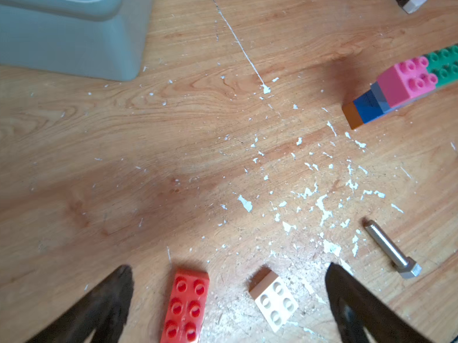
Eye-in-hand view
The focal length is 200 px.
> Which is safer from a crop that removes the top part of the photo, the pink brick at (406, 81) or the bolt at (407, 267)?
The bolt.
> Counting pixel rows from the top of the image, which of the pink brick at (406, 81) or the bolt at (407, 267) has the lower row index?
The pink brick.
